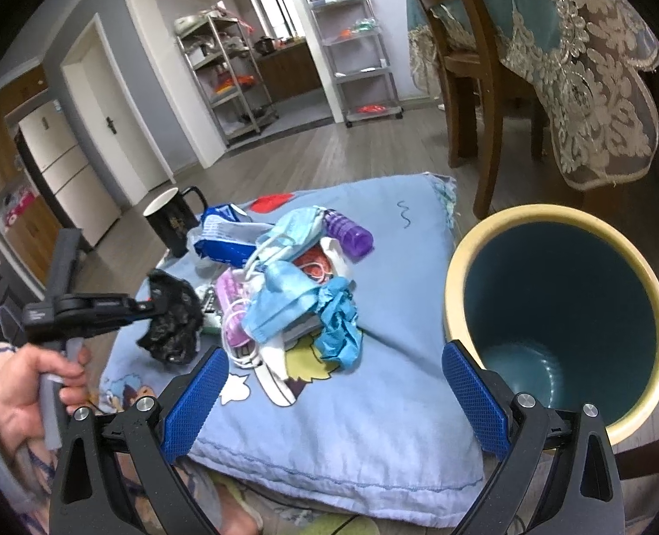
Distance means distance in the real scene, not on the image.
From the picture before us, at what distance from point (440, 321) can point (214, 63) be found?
277.3 cm

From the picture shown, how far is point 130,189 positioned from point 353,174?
2.579 metres

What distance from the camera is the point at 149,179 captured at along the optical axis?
2.287 metres

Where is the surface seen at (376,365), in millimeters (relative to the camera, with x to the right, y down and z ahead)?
(39, 83, 212)

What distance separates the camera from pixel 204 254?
12.17 inches

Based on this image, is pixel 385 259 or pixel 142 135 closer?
pixel 385 259

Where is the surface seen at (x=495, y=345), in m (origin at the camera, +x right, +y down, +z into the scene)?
(0.264, 0.125, 0.354)

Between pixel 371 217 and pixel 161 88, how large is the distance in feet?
7.089

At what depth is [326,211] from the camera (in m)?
0.350

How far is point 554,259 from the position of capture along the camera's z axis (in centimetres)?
24.2

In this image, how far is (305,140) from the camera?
58.92 inches

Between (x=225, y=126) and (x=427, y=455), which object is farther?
(x=225, y=126)

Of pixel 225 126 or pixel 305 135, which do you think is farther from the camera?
pixel 225 126

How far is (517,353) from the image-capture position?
34.2 centimetres

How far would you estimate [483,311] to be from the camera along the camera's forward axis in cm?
29.2

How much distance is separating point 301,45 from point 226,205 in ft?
11.250

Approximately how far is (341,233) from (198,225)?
0.304 metres

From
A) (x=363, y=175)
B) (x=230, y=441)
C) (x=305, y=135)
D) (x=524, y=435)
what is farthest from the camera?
(x=305, y=135)

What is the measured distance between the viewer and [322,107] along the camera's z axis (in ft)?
6.948

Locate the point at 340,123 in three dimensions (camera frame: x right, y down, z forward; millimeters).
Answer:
(69, -928, 1538)

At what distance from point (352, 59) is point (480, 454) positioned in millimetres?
1766

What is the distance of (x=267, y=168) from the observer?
1355mm

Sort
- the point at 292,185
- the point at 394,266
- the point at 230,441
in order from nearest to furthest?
1. the point at 230,441
2. the point at 394,266
3. the point at 292,185
